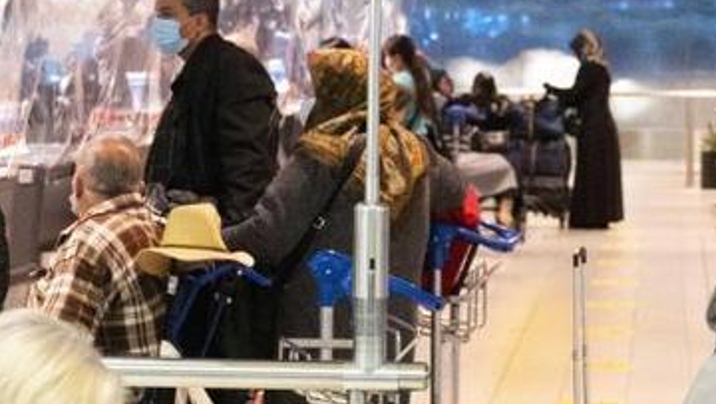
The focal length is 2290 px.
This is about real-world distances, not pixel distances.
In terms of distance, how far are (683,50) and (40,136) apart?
2520cm

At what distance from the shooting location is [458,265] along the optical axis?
714 cm

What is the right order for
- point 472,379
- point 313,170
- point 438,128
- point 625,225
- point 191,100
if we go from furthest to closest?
point 625,225, point 438,128, point 472,379, point 191,100, point 313,170

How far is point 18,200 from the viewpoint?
861 centimetres

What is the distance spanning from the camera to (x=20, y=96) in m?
9.14

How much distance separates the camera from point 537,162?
1949 cm

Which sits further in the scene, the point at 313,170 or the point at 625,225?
the point at 625,225

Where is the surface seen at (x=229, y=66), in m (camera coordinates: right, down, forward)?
(-0.42, -0.44, 7.47)

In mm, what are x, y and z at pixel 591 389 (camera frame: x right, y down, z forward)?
(1060, 847, 10397)

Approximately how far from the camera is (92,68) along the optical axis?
1032cm

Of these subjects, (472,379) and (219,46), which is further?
(472,379)

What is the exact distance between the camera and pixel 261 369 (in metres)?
4.20

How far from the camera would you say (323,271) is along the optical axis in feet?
19.7

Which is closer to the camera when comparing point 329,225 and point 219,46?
point 329,225

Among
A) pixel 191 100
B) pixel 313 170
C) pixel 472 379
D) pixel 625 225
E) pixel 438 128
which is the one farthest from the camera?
pixel 625 225

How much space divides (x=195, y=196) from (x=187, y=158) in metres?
0.16

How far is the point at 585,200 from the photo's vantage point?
1980 centimetres

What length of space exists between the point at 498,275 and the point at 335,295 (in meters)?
9.66

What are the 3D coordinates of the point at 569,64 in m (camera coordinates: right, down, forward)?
(3.09, -2.00, 33.26)

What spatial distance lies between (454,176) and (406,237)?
0.77 m

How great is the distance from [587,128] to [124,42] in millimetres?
8796

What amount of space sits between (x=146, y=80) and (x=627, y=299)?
160 inches

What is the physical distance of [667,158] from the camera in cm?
3332
